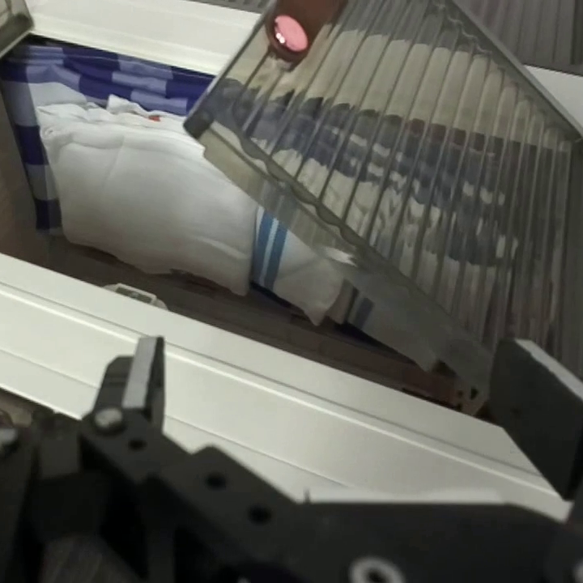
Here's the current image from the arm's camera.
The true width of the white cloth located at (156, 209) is 7 inches.
